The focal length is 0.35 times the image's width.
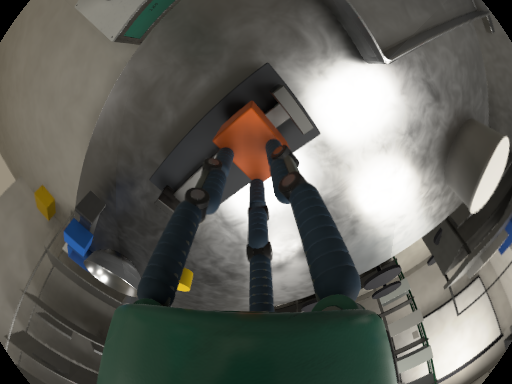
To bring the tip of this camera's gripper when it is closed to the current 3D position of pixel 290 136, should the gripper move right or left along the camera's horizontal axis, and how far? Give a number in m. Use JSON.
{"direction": "right", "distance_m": 0.050}

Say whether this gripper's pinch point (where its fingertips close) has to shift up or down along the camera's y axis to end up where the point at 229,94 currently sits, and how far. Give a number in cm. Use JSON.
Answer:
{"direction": "up", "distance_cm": 9.9}

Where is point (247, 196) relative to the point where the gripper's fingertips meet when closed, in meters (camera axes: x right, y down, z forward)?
(-0.014, 0.032, 0.207)

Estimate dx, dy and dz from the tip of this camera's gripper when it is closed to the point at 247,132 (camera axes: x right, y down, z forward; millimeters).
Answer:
(-4, -33, -7)

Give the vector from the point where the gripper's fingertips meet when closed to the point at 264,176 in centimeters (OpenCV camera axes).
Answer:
(1.3, 0.6, 2.2)

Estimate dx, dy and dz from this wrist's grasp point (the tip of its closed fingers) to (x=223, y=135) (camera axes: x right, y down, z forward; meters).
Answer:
(-0.027, -0.031, -0.005)

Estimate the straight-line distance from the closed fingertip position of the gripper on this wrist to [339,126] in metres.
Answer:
0.214

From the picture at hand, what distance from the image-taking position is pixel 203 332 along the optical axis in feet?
0.068

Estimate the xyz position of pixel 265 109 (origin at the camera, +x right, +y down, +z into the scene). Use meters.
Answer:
(0.012, -0.104, 0.210)

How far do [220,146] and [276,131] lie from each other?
66 mm

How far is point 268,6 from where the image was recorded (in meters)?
0.163

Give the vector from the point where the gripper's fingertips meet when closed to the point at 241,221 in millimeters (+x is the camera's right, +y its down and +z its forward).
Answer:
(-30, 92, 251)

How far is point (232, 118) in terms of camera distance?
0.178 metres

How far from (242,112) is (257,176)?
6.8 cm

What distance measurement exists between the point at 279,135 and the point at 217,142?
0.229 ft

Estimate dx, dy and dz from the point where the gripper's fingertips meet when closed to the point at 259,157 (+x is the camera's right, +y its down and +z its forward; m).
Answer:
(0.007, -0.012, 0.009)

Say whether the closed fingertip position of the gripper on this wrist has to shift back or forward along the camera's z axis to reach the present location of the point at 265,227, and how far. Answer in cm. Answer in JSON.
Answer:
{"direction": "back", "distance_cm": 3.0}

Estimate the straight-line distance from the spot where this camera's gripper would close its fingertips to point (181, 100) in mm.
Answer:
199

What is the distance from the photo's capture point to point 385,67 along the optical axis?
0.670ft

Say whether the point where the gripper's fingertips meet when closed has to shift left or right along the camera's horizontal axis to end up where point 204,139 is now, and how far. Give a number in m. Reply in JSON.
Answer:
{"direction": "left", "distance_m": 0.067}
